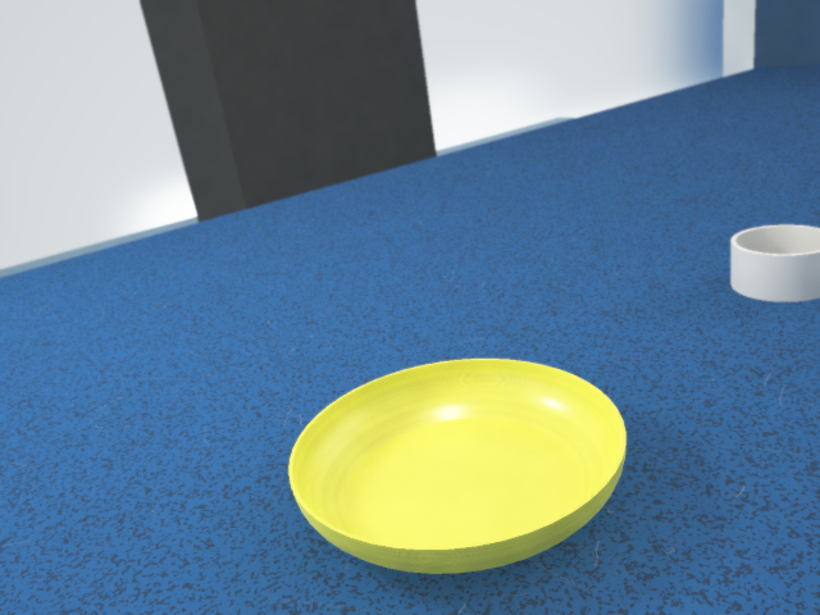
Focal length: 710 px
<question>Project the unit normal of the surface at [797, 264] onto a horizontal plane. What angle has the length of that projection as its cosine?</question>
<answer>1°</answer>
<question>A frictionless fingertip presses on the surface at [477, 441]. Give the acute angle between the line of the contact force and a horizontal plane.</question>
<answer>90°</answer>
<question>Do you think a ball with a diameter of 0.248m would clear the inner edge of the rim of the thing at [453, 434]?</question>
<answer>no</answer>
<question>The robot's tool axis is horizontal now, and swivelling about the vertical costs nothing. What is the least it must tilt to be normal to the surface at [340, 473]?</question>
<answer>60°</answer>
